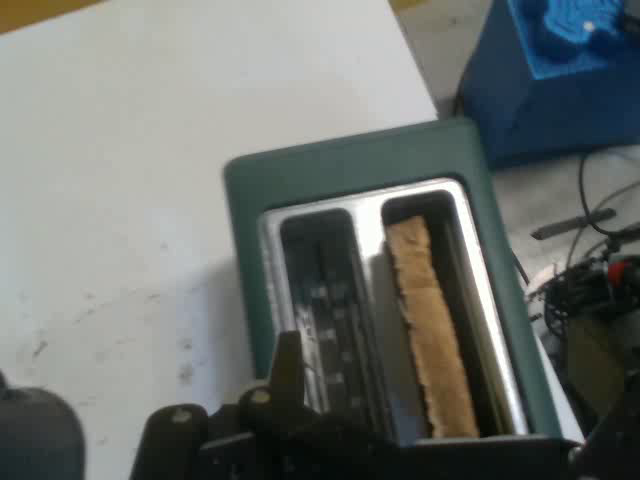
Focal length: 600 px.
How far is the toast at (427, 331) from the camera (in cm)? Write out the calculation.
True size ~ 1.6 cm
Opposite edges: (409, 336), (453, 325)
Size in pixels = sqrt((453 - 409)**2 + (336 - 325)**2) = 45 px
Distance = focal length * true size / size in pixels = 600 * 1.6 / 45 = 21.3 cm
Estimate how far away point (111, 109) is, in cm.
47.7
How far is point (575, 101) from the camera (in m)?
0.834
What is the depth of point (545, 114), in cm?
85.6
